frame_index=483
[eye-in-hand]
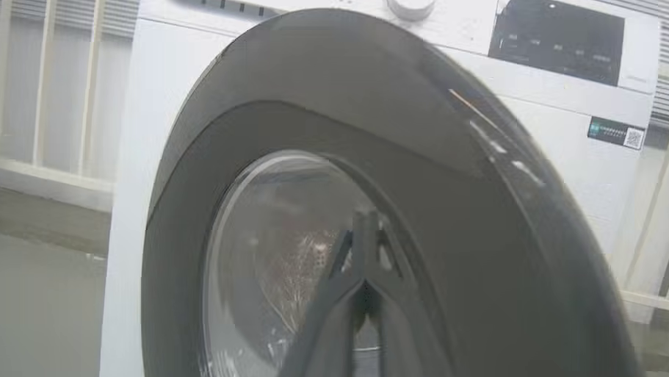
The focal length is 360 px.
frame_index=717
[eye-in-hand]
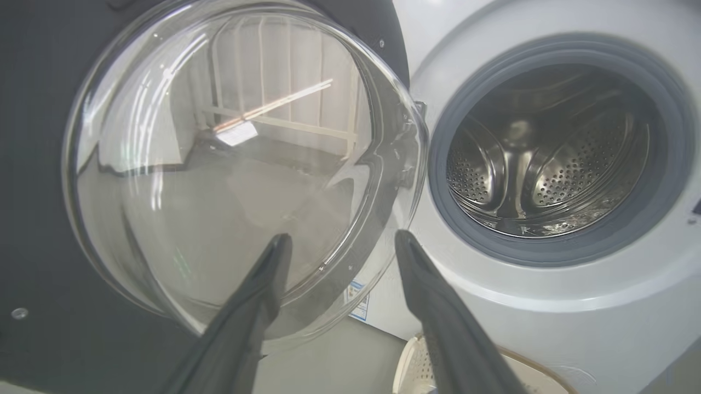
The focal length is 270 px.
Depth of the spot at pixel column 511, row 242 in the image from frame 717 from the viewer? It's 17.5 in away.
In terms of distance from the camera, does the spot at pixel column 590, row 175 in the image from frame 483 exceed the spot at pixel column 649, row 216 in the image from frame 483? No.
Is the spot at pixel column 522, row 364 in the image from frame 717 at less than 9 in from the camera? No.
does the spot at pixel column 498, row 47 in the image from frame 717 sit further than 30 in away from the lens No.
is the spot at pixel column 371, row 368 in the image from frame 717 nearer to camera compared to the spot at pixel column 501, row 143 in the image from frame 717 Yes.
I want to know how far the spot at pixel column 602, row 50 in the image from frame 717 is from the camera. Close to 11.7 in.
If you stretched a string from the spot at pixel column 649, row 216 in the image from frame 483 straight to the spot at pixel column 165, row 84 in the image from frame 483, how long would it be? Roughly 59.4 in in a straight line.
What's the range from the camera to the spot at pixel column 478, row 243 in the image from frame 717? Close to 17.8 in.
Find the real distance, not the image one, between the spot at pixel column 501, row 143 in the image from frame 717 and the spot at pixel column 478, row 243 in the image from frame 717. approx 12.8 in
